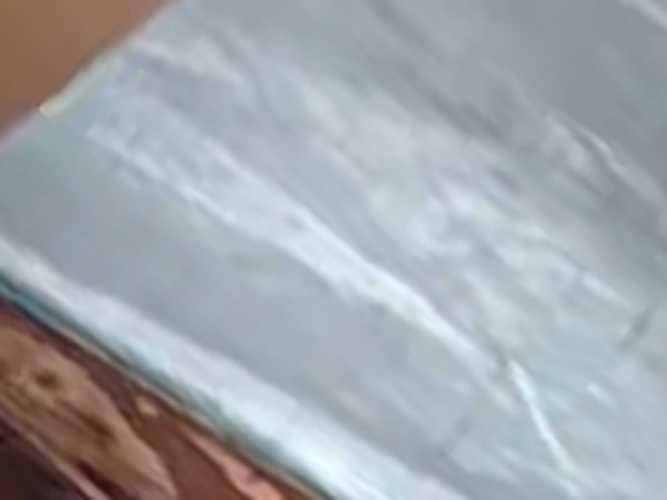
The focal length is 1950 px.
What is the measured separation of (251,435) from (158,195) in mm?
64

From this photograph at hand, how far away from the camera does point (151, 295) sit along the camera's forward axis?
1.348 feet

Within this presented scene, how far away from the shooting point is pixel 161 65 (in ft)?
1.429

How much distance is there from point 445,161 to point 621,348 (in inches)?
2.31

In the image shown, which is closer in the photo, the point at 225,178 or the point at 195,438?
the point at 195,438

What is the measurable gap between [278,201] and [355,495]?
0.075 metres

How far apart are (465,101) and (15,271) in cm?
10.7

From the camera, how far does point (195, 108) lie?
433 mm

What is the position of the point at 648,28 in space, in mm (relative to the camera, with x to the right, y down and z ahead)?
(73, -52, 449)

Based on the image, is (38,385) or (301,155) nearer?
(38,385)

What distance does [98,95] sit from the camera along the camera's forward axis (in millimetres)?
430

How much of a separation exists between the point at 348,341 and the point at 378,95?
64mm

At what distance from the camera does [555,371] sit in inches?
15.92

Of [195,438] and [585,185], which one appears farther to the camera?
[585,185]

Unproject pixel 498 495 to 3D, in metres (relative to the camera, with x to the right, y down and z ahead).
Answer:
(0.033, 0.049, 0.385)

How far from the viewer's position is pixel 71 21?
19.8cm

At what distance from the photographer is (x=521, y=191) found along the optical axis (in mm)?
427

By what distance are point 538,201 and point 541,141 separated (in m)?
0.017

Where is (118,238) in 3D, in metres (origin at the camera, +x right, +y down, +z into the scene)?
(-0.045, -0.002, 0.417)

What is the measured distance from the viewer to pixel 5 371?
389 mm

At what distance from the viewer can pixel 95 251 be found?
0.415 metres
